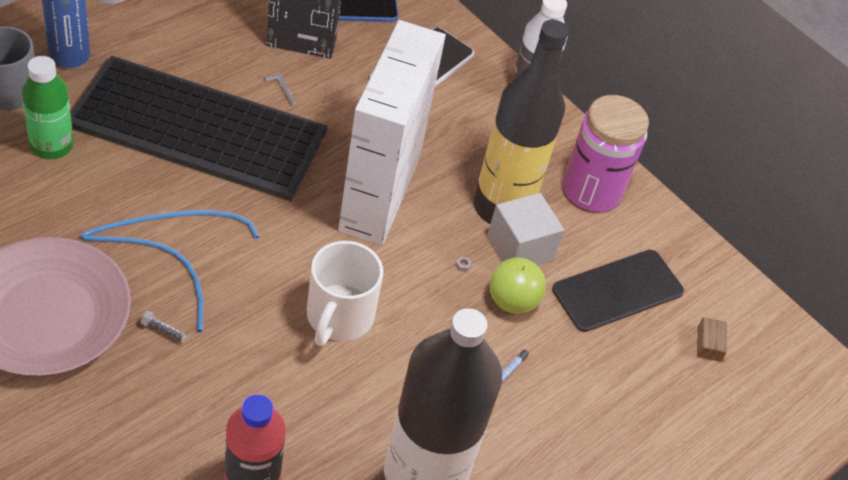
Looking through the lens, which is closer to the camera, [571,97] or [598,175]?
[598,175]

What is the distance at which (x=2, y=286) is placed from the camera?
1.426 metres

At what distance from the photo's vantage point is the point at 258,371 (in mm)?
1413

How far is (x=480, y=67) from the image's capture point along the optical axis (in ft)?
5.795

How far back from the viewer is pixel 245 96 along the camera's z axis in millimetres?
1669

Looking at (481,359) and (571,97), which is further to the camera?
(571,97)

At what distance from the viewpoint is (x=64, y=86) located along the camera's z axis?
1.501 metres

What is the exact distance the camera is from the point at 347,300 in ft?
4.565

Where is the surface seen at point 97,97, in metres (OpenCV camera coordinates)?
(-0.413, -0.180, 1.609)

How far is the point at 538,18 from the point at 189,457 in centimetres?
71.0

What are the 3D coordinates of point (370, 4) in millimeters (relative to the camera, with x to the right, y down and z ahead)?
(-76, -334, 1803)

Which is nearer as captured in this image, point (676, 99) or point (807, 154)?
point (807, 154)

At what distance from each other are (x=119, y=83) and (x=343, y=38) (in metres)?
0.318

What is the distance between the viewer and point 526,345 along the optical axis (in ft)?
4.874

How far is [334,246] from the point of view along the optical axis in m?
1.434

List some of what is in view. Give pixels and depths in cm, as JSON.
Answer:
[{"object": "bottle", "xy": [47, 110], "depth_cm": 149.2}, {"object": "block", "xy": [712, 339], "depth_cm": 150.1}]

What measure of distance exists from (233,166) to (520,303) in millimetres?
395

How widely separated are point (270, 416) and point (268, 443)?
0.033m
